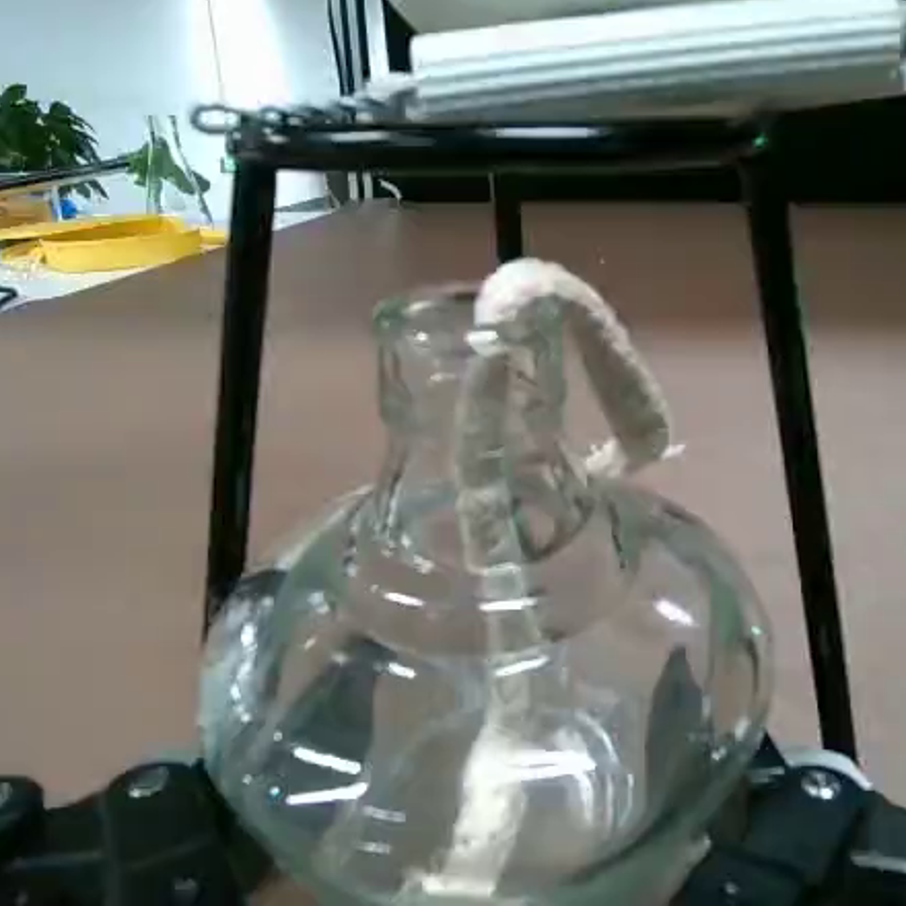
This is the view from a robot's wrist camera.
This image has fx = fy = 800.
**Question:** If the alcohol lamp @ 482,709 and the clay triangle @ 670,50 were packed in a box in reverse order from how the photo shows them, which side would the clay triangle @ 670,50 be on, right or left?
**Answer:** left

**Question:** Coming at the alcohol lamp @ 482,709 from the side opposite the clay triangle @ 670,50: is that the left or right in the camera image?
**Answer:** left

